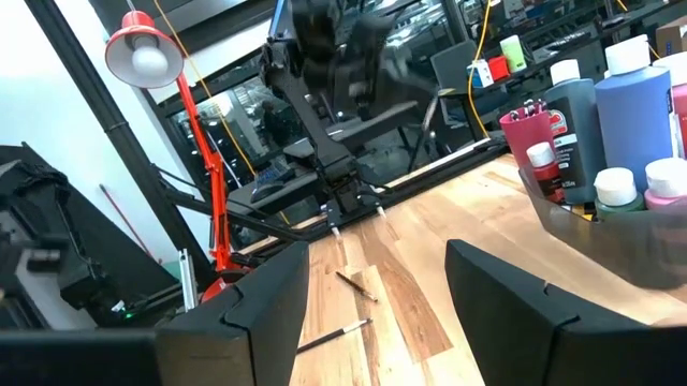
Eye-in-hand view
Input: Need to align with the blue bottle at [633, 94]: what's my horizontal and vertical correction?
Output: Right by 22 cm, up by 3 cm
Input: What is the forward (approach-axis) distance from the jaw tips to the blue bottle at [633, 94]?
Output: Around 20 cm
